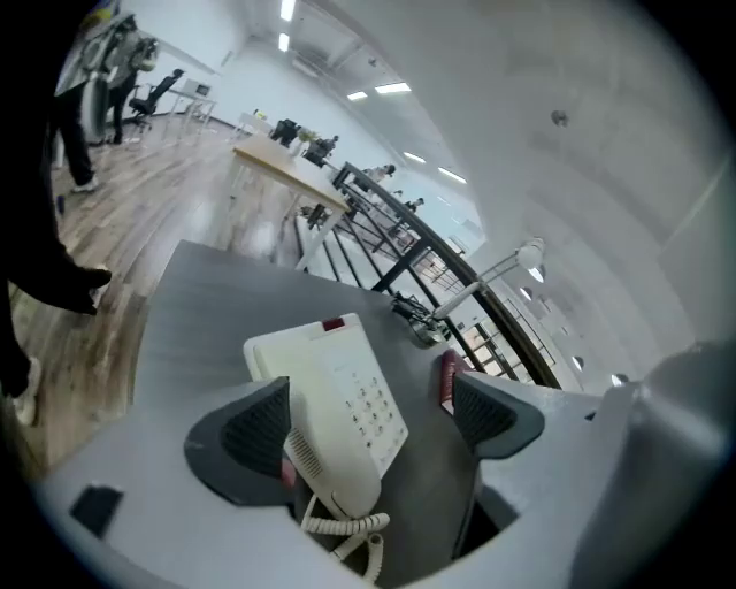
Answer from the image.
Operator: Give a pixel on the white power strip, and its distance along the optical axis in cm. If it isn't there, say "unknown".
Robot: unknown
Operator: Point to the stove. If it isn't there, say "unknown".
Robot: unknown
Operator: Point to the telephone. If it isn't there, say "unknown".
Robot: (x=346, y=369)
